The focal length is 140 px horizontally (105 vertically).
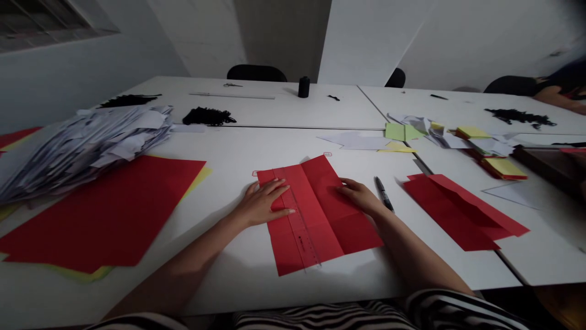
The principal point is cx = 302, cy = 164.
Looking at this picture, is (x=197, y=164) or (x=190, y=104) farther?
(x=190, y=104)

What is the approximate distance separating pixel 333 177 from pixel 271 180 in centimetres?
16.8

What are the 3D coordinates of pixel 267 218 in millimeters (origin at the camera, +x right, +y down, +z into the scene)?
(-73, 148, 300)

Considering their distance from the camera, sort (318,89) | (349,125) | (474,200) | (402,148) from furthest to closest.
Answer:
(318,89)
(349,125)
(402,148)
(474,200)

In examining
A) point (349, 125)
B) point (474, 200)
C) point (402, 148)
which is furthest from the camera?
point (349, 125)

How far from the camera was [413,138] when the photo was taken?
581mm

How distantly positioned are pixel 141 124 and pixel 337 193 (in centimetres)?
54.5

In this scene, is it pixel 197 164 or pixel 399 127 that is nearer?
pixel 197 164

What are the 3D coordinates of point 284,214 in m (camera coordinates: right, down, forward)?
(-0.039, 0.145, 0.321)

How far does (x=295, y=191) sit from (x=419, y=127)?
633 millimetres

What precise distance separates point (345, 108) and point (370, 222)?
663 millimetres

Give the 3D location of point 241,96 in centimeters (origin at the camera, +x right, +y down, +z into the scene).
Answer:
(-29.9, -44.4, 71.1)

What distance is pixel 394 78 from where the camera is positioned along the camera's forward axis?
1.155m

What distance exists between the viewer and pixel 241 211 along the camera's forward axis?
0.294 meters

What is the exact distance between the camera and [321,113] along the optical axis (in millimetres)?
650

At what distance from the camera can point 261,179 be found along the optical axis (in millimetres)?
398

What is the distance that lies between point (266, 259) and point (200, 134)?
52.3 cm

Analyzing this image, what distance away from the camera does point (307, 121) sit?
598mm

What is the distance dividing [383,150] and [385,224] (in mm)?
351

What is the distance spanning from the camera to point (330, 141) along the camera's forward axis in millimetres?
531

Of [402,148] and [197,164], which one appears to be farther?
[402,148]

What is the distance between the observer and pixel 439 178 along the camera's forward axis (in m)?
0.432

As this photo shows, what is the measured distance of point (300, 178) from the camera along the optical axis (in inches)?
15.94
